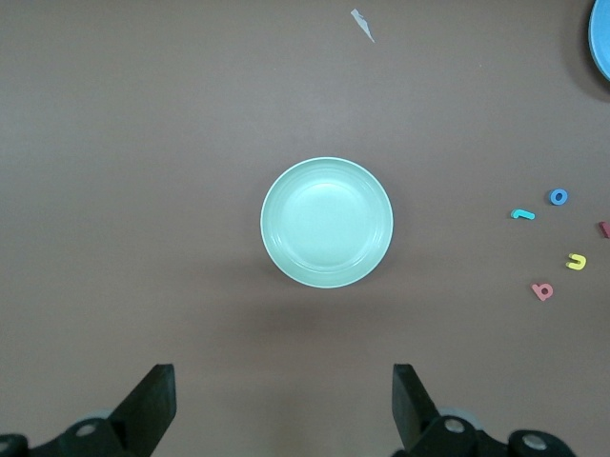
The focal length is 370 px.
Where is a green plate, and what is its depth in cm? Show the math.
Pixel: (326, 222)
Edge pixels: (280, 176), (373, 269)
Size in pixels = √((373 − 280)² + (269 − 176)²) = 132 px
True size ≈ 19.8 cm
Distance = focal length × true size / size in pixels = 370 × 19.8 / 132 = 55.5 cm
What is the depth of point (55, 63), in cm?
55.0
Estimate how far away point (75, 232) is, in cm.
58.7
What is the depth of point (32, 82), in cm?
55.4
